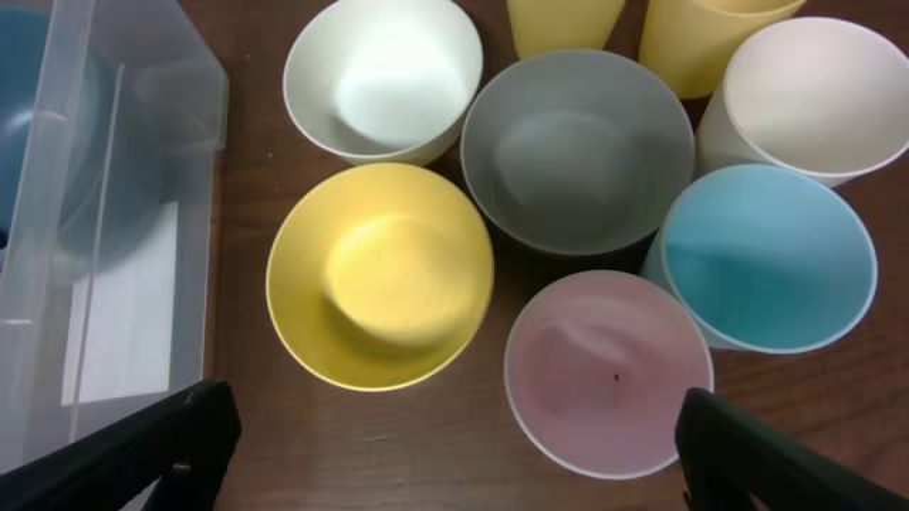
The side of the image the pink cup seen at 607,355 must move toward to reach the white cup seen at 384,68 is the left.
The light blue cup seen at 761,257 sits, compared with the white cup seen at 384,68, to the right in the photo.
Toward the pink cup seen at 607,355, the yellow bowl seen at 379,276 must move in the image in this vertical direction: down.
In image terms, the vertical direction the pink cup seen at 607,355 must move to reach the white cup seen at 384,68 is up.
Compared with the yellow bowl seen at 379,276, the jaws are further to the right in the image.
Along the image's vertical axis, the light blue cup seen at 761,257 is displaced from the pink cup seen at 607,355 in this direction: up.
